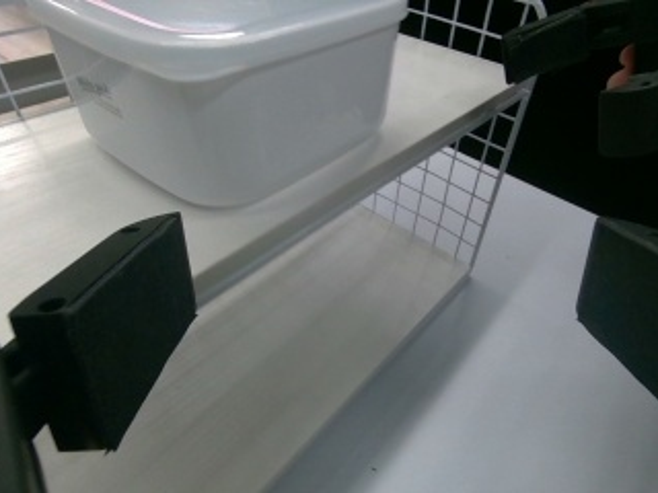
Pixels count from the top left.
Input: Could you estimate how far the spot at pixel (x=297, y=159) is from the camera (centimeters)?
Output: The camera is 17.9 centimeters from the spot at pixel (x=297, y=159).
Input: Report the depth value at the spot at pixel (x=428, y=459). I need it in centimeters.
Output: 30.2 centimeters.
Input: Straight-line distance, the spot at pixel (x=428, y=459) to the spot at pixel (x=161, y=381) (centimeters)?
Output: Just about 19.6 centimeters.
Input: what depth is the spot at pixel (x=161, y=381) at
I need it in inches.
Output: I'd say 12.8 inches.
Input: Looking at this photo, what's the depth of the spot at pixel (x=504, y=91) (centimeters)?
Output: The camera is 27.4 centimeters from the spot at pixel (x=504, y=91).
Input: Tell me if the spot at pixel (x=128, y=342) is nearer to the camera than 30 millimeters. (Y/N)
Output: N
